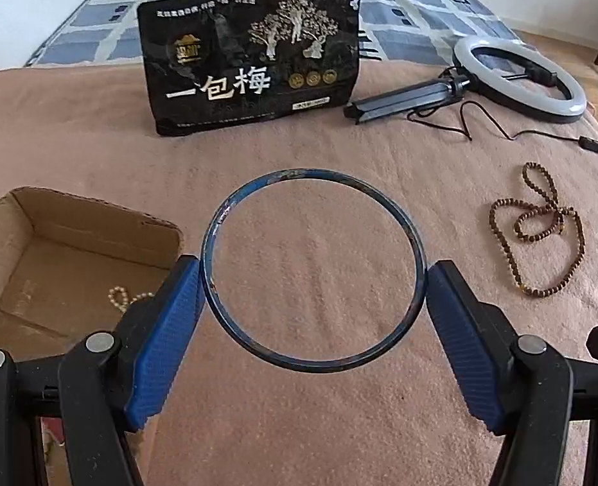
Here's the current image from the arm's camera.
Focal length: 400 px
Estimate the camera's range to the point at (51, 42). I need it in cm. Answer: I'd estimate 54 centimetres.
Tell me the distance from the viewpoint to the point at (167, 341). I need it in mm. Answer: Maybe 92 millimetres.
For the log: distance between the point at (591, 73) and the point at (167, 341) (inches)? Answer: The distance is about 80 inches.
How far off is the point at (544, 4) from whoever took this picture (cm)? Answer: Roughly 140 centimetres.
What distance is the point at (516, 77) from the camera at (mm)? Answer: 548 millimetres.
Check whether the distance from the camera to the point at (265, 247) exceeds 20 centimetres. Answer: Yes
